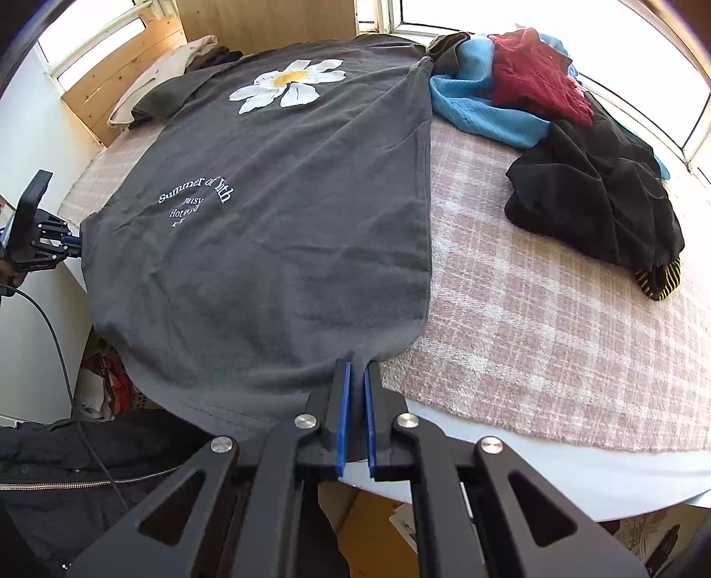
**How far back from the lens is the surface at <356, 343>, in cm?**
It's 18.1 cm away.

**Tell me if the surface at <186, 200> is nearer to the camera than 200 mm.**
Nope

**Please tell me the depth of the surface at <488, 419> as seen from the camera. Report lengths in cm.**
Its depth is about 15.4 cm.

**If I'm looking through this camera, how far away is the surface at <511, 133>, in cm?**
Estimated at 22.7 cm.

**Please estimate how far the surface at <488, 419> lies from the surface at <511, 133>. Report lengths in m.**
Around 0.284 m, point to point.

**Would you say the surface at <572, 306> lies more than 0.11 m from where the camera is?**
Yep

